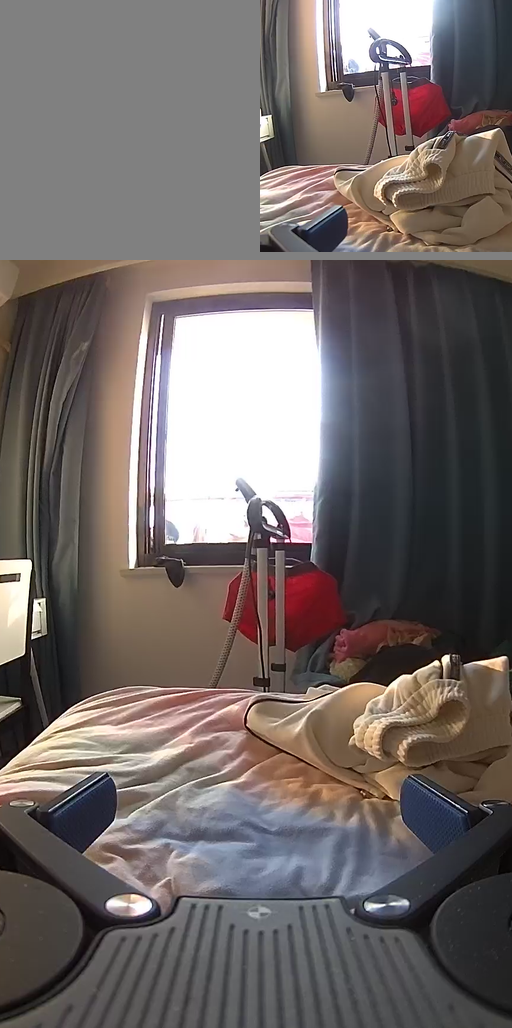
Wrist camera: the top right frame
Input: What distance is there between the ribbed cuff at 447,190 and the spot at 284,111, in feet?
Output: Around 5.8 feet
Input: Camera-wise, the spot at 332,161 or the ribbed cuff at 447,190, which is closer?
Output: The ribbed cuff at 447,190
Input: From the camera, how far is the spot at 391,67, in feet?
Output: Around 4.7 feet
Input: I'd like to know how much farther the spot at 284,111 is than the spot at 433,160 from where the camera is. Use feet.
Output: Around 5.1 feet
